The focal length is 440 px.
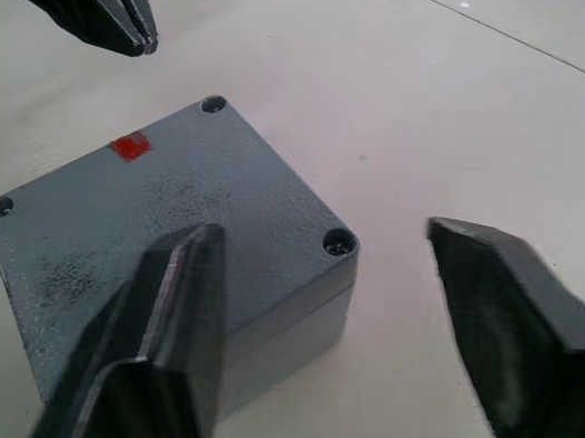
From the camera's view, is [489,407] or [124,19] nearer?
[489,407]

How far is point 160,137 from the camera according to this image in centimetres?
13.2

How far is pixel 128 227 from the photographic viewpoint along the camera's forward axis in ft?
0.37

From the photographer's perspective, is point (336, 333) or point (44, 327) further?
point (336, 333)

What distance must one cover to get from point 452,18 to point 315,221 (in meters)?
0.22

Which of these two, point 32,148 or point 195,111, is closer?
point 195,111

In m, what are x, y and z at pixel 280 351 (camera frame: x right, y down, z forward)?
(-0.003, 0.036, 0.121)

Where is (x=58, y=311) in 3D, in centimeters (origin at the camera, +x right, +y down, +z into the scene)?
(-5.3, 2.1, 9.9)

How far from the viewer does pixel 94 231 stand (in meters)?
0.11

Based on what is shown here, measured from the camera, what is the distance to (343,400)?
132 mm

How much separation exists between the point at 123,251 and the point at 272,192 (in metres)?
0.04

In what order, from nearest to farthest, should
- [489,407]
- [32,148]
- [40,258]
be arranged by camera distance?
[489,407]
[40,258]
[32,148]

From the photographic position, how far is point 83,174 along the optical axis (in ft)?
0.40

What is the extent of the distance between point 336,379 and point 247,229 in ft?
0.19

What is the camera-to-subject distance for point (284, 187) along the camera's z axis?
0.12 metres

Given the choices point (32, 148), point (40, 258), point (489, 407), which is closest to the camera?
point (489, 407)

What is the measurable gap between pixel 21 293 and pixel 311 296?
0.224 feet

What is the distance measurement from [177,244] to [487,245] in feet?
0.19

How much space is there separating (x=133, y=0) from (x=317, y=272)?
0.08 meters

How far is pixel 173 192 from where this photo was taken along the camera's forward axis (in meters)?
0.12

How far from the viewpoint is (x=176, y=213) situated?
114 mm

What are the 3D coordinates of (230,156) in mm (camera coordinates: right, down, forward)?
(-18, -18, 126)

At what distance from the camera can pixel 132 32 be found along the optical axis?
111mm
